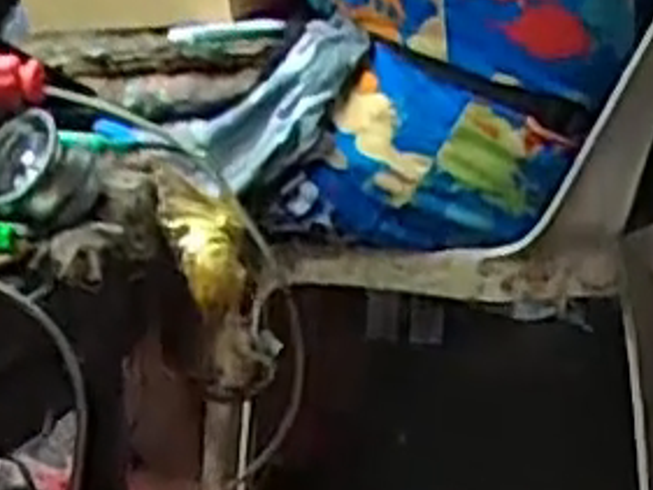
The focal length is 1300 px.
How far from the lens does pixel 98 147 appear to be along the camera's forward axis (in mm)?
640

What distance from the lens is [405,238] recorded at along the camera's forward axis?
99.4 centimetres

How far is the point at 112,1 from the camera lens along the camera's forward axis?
1081 mm

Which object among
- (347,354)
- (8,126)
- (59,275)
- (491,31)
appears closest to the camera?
(59,275)

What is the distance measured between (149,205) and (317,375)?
0.898m

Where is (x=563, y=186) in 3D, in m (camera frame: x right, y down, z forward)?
(0.179, -0.044, 0.971)

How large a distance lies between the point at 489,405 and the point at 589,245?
24.09 inches

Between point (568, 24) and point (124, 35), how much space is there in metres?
0.358

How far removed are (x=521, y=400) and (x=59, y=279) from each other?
112.6 cm

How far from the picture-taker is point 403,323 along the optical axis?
1580mm

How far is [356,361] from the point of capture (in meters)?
1.491

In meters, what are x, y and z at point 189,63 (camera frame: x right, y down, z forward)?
(-0.101, -0.134, 0.965)

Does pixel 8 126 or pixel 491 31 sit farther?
pixel 491 31

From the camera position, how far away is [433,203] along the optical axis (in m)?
0.969

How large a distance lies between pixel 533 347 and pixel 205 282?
1.046m

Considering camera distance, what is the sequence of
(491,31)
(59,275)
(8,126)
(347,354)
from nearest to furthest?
1. (59,275)
2. (8,126)
3. (491,31)
4. (347,354)

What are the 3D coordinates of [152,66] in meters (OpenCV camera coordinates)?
(-0.129, -0.133, 0.975)

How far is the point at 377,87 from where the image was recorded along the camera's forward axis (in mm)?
968

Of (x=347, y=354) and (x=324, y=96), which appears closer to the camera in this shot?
(x=324, y=96)

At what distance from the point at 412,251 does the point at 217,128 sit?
179 millimetres

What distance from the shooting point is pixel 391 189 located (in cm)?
96.2

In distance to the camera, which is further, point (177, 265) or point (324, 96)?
point (324, 96)

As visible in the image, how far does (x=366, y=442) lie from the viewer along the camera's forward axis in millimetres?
1522
